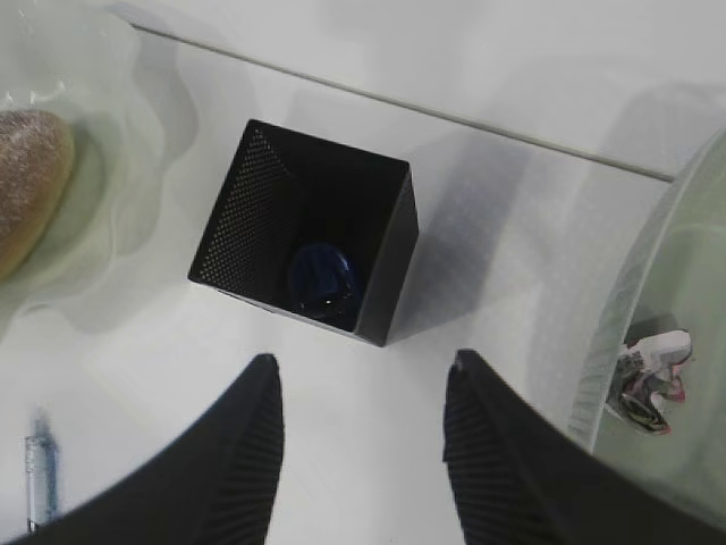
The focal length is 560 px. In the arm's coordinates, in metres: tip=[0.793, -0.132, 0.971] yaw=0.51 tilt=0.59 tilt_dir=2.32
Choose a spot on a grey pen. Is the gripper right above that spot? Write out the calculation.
Grey pen: at (41, 451)
Spot straight below the gripper: (405, 344)
Error right in the picture ≈ -0.208 m
Error up in the picture ≈ -0.059 m
Picture right, in the arm's axes = (cos(yaw), sin(yaw)) = (cos(0.51), sin(0.51)) = (0.873, 0.488)
Picture up, in the arm's axes = (-sin(yaw), cos(yaw)) = (-0.488, 0.873)
Move = error right × picture right + error up × picture up = -0.208 × (0.873, 0.488) + (-0.059) × (-0.488, 0.873) = (-0.153, -0.153) m
Goal = tip + move = (0.793, -0.132) + (-0.153, -0.153) = (0.640, -0.285) m
Length of the move = √((-0.153)² + (-0.153)²) = 0.216 m
Lined up (within 0.02 m)? 0.216 ≥ 0.02, so no
